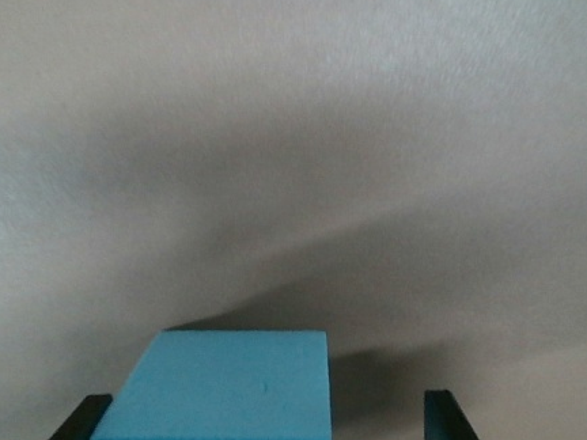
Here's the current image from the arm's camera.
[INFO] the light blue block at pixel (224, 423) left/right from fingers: Left by 0.9 cm.
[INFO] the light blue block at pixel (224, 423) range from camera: 12.9 cm.
